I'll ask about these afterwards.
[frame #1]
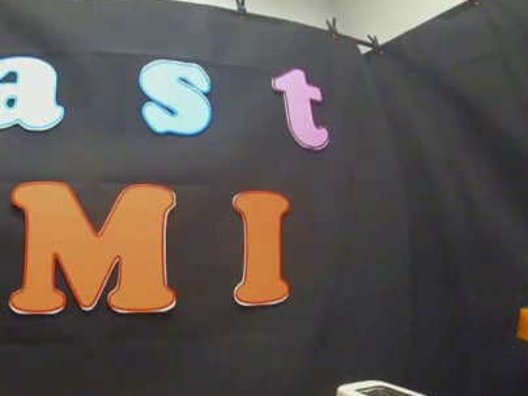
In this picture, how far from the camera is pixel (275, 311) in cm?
103.4cm
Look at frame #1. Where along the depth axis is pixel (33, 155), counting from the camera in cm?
80.0cm
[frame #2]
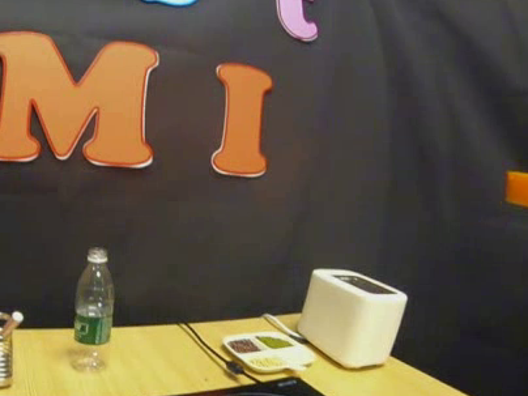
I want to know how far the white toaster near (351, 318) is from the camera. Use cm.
73.6cm
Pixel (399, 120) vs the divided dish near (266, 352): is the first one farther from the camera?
yes
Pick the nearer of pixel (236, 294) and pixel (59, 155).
pixel (59, 155)
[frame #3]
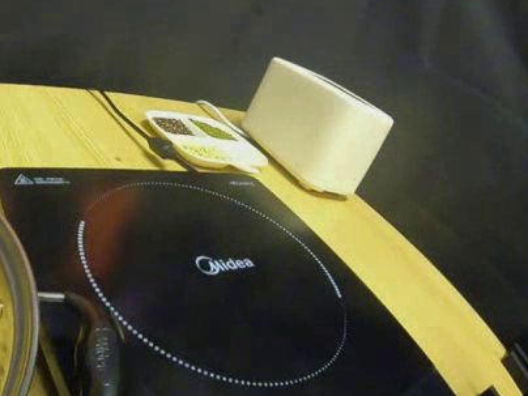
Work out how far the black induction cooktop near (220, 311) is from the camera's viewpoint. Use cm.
23.5cm
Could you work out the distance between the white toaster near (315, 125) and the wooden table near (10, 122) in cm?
40.0cm
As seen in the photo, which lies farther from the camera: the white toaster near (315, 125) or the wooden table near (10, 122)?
the white toaster
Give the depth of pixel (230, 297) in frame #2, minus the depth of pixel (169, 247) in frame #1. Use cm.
15.1cm
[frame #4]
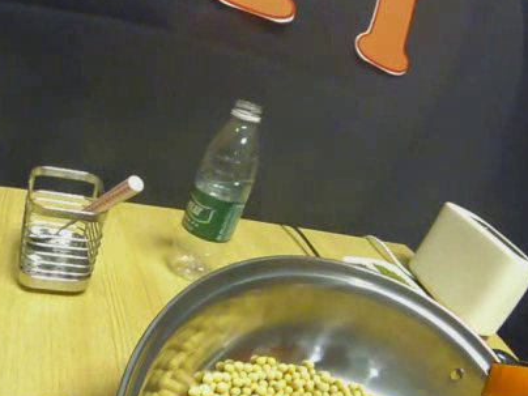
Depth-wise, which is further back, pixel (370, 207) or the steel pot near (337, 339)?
pixel (370, 207)
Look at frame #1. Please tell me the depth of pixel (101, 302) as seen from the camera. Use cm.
82.3cm
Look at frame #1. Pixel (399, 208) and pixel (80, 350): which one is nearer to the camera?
pixel (80, 350)
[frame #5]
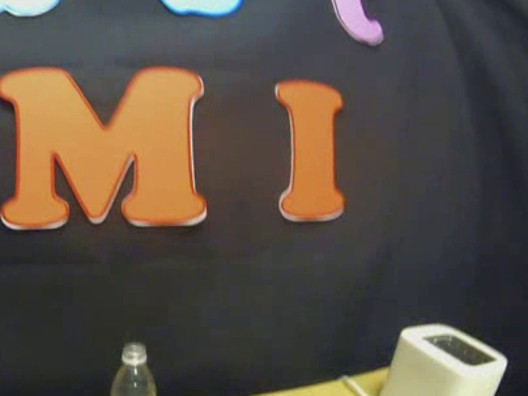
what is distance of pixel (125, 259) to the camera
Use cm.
71.5cm
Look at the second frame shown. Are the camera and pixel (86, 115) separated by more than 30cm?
yes
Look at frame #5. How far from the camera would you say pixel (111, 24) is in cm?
68.2cm
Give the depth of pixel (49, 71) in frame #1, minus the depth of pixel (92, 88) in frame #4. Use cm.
25.7cm
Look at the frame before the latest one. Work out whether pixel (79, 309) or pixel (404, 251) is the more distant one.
pixel (404, 251)
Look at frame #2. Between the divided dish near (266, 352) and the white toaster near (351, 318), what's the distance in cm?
17.4cm
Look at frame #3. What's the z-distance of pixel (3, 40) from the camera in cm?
56.1cm
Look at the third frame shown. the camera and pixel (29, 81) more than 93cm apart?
no
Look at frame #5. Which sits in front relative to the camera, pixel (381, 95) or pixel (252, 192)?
pixel (252, 192)
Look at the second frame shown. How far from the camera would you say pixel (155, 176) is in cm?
91.3cm
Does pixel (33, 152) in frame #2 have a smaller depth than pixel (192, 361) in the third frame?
no
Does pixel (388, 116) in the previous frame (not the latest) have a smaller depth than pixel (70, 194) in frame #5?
no
